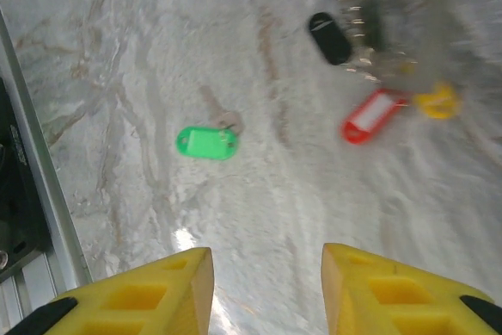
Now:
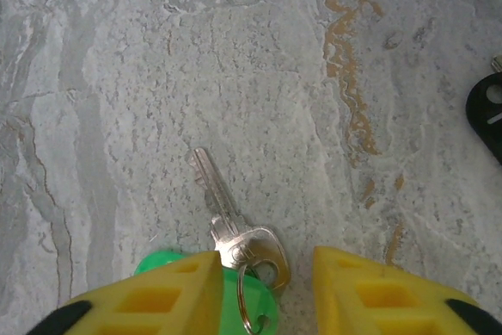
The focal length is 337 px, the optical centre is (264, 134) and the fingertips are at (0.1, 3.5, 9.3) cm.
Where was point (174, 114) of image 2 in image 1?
[192, 74]
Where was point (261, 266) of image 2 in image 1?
[231, 126]
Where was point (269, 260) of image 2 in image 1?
[234, 124]
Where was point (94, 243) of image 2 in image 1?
[157, 131]
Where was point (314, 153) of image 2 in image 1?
[252, 82]
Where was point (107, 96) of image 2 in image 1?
[159, 69]
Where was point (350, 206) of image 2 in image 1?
[265, 100]
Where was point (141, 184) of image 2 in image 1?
[178, 104]
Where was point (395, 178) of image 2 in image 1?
[283, 88]
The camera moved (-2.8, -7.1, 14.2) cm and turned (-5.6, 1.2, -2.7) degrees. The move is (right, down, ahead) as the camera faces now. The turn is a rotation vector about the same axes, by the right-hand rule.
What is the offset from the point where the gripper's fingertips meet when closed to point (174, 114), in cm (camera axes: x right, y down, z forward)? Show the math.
Match in image 1: (192, 74)
Lens distortion: small
Corrected for the turn = (192, 74) rotated by (5.6, -1.2, 2.7) degrees = (187, 35)
Shift in y = 35 - 114 = -79 px
Pixels from centre = 35 - 134 = -99 px
Depth = (focal length * move down - pixels from centre * move ahead) / shift = (337 * (-7.1) - (-99) * 14.2) / (-79) = (-2392.7 - (-1405.8)) / (-79) = -986.9 / (-79) = 12.5 cm
Right of the camera = (x - centre x) * depth / focal length = (174 - 264) * 12.5 / 337 = -3.3 cm
Down from the camera = (y - centre y) * depth / focal length = (114 - 134) * 12.5 / 337 = -0.7 cm
Offset = (right, down, depth) - fingertips = (-3.3, -0.7, 12.5) - (0.1, 3.5, 9.3) = (-3.4, -4.2, 3.2) cm
Is that point where the fingertips would close? no
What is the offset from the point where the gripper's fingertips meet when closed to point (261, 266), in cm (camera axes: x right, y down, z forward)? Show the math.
Match in image 1: (231, 126)
Lens distortion: small
Corrected for the turn = (231, 126) rotated by (5.6, -1.2, 2.7) degrees = (225, 91)
Shift in y = 91 - 266 = -175 px
Pixels from centre = 91 - 134 = -43 px
Depth = (focal length * move down - pixels from centre * move ahead) / shift = (337 * (-7.1) - (-43) * 14.2) / (-175) = (-2392.7 - (-610.6)) / (-175) = -1782.1 / (-175) = 10.2 cm
Right of the camera = (x - centre x) * depth / focal length = (261 - 264) * 10.2 / 337 = -0.1 cm
Down from the camera = (y - centre y) * depth / focal length = (266 - 134) * 10.2 / 337 = 4.0 cm
Offset = (right, down, depth) - fingertips = (-0.1, 4.0, 10.2) - (0.1, 3.5, 9.3) = (-0.2, 0.5, 0.9) cm
Is that point where the fingertips would close? maybe
